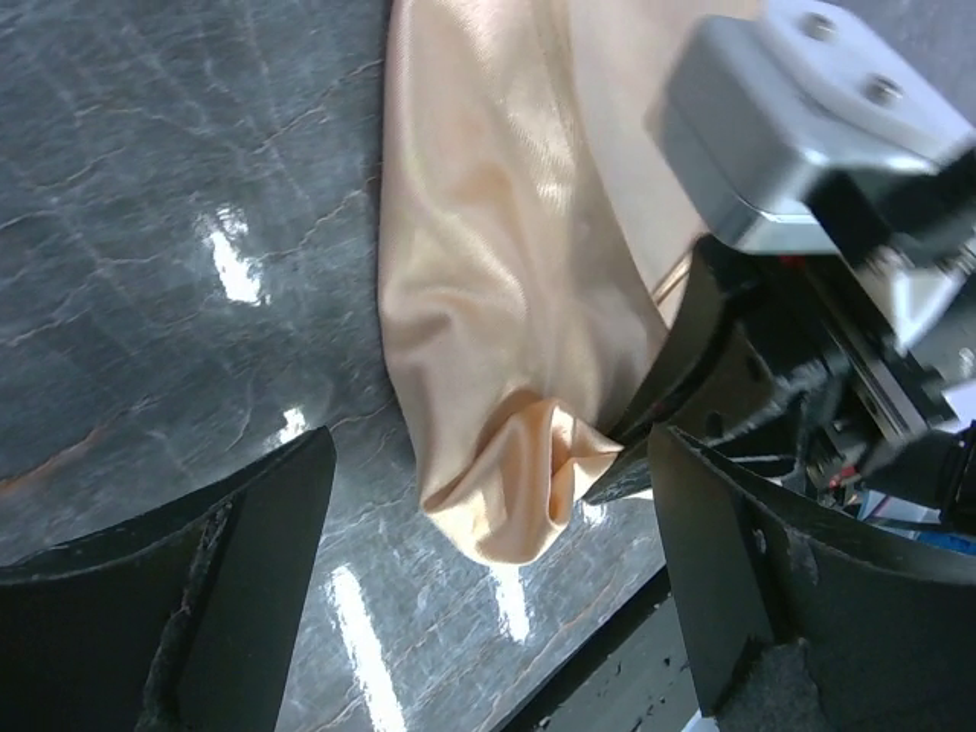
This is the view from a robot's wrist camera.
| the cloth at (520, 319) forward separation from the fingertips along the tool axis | 6.0 cm. |
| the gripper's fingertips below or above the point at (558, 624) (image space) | Above. |
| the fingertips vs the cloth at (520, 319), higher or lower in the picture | Lower. |
